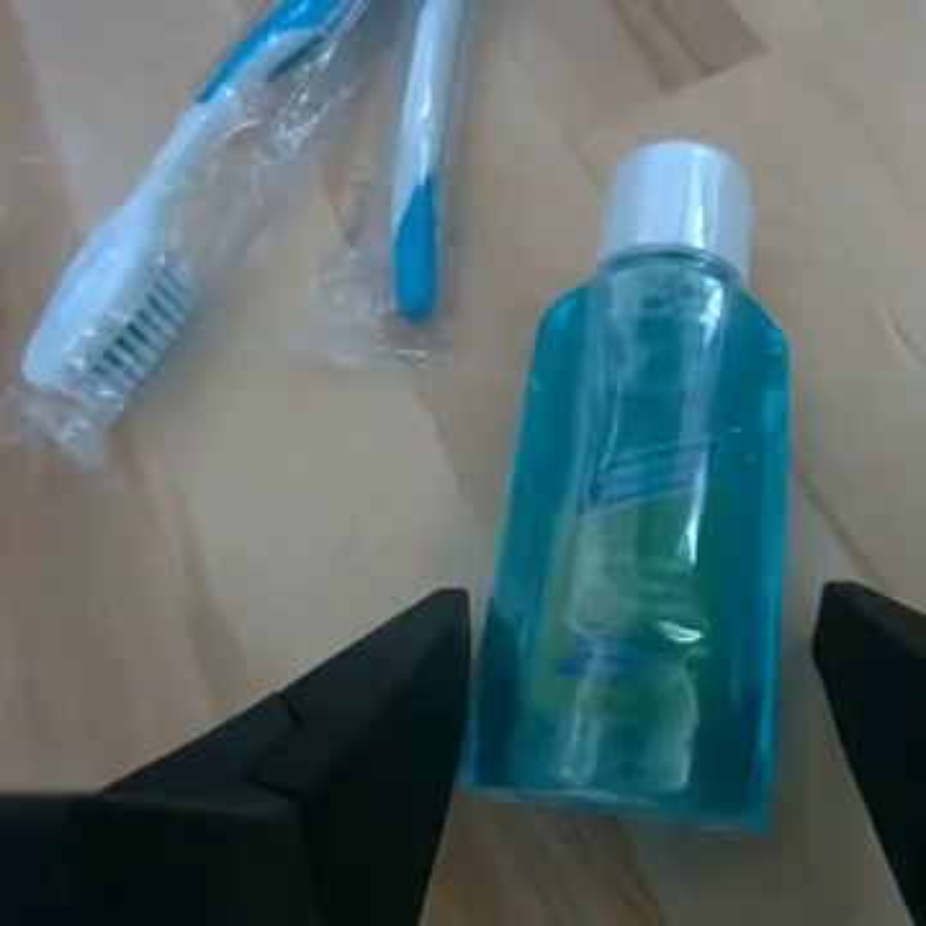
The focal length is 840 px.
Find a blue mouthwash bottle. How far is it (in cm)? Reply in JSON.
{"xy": [628, 556], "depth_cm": 9.7}
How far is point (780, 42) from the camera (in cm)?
15.9
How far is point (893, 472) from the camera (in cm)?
12.1
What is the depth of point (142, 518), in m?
0.13
